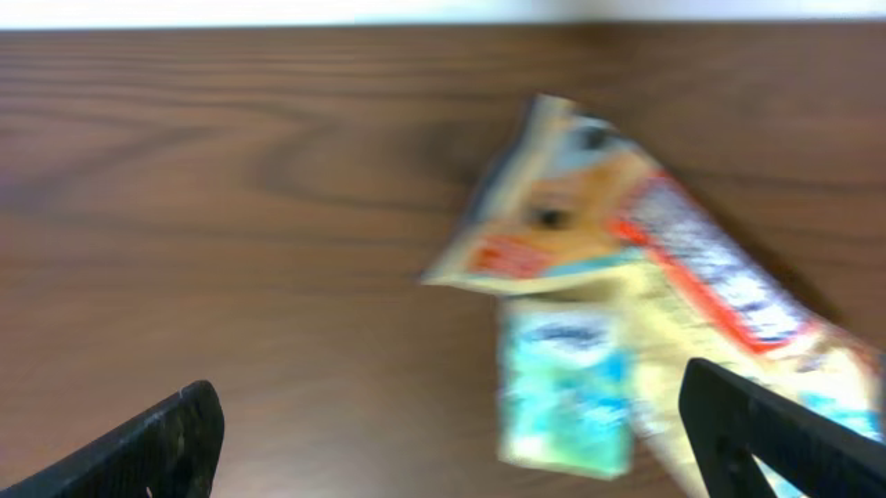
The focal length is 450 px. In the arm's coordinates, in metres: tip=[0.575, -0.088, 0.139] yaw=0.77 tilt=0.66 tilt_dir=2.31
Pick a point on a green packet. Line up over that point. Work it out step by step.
Green packet: at (564, 358)
Spot straight below the gripper: (433, 376)
Gap right in the picture ≈ 0.069 m
Gap up in the picture ≈ 0.010 m
Picture right, in the arm's axes = (cos(yaw), sin(yaw)) = (cos(0.77), sin(0.77)) = (0.718, 0.696)
Picture up, in the arm's axes = (-sin(yaw), cos(yaw)) = (-0.696, 0.718)
Move = gap right · picture right + gap up · picture up = 0.069 · (0.718, 0.696) + 0.010 · (-0.696, 0.718) = (0.043, 0.055) m
New position = tip + move = (0.575, -0.088) + (0.043, 0.055) = (0.618, -0.033) m
Length of the move = √(0.043² + 0.055²) = 0.070 m
Lined up before the move (within 0.02 m)? 0.070 ≥ 0.02, so no
